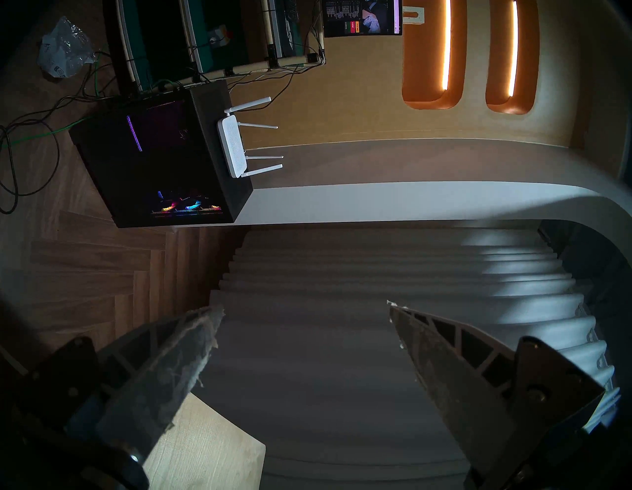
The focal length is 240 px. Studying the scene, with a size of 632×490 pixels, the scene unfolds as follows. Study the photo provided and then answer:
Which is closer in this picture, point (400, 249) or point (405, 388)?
point (405, 388)

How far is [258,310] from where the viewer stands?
157.8cm

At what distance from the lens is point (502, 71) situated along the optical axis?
1.253 metres

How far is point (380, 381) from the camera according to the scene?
45.56 inches

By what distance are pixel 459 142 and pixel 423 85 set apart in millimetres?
442

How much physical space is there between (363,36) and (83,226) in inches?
63.87

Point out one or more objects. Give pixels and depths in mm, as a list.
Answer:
- black computer case [153, 160]: 726 mm
- pleated curtain [341, 341]: 1340 mm

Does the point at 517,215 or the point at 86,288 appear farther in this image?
the point at 517,215

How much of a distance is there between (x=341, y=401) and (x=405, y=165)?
120.4cm

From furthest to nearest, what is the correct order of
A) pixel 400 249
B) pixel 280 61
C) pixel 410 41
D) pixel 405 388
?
1. pixel 400 249
2. pixel 410 41
3. pixel 405 388
4. pixel 280 61

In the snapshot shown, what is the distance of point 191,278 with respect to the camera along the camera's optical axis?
4.860 ft

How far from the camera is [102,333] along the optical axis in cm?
84.2

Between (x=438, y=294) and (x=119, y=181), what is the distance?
5.997 ft

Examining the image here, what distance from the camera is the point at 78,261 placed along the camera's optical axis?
2.489ft

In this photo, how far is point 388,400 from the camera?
42.68 inches

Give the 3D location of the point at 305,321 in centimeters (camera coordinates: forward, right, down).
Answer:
(148.4, -3.2, 48.9)

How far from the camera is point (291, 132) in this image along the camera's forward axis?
60.46 inches

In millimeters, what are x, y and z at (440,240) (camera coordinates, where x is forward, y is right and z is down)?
(1975, 1105, -25)
